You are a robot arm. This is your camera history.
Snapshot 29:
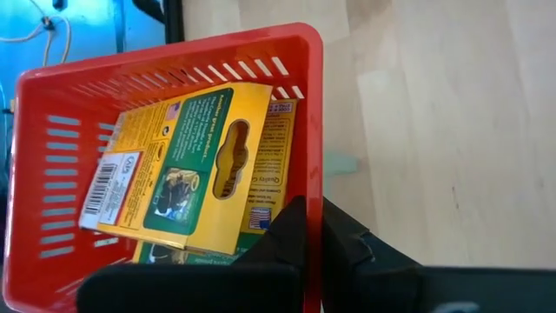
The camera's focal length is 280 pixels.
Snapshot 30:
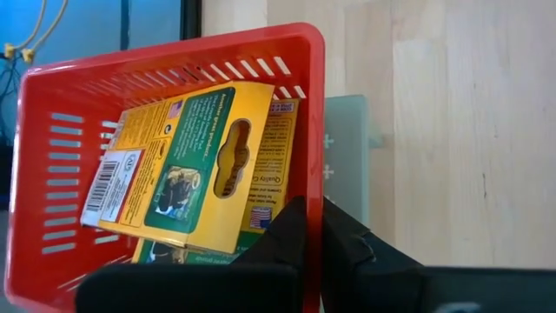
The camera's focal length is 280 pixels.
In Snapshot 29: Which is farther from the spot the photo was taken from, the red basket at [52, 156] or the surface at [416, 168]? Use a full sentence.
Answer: Comparing the red basket at [52, 156] with the surface at [416, 168], the object at greater depth is the surface at [416, 168].
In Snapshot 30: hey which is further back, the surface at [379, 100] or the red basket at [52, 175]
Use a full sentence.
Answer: Seen from the camera, of the surface at [379, 100] and the red basket at [52, 175] the further one is the surface at [379, 100].
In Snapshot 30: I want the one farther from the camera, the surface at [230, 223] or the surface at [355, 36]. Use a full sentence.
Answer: Between the surface at [230, 223] and the surface at [355, 36], the greater distance from the camera belongs to the surface at [355, 36].
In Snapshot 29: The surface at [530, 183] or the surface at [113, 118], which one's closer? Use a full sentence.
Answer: Checking the surface at [113, 118] against the surface at [530, 183], the one with less depth is the surface at [113, 118].
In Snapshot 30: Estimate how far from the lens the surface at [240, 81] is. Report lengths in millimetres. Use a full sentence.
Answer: The estimated depth of the surface at [240, 81] from the camera is 140 mm.
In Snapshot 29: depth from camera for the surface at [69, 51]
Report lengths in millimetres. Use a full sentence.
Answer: The distance between the camera and the surface at [69, 51] comes out to 2066 mm.
